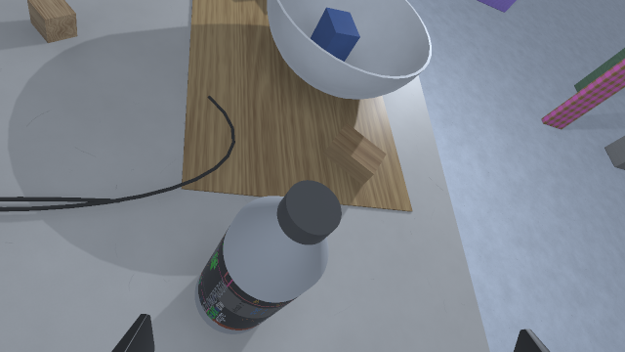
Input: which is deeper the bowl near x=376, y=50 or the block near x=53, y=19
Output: bowl
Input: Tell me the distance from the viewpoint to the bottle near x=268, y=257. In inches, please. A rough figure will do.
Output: 8
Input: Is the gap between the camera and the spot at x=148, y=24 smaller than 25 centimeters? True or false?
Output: False.
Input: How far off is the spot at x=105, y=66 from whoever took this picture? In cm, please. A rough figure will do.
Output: 37
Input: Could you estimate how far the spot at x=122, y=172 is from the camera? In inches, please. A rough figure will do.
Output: 13
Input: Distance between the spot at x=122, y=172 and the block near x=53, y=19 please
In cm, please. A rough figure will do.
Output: 15
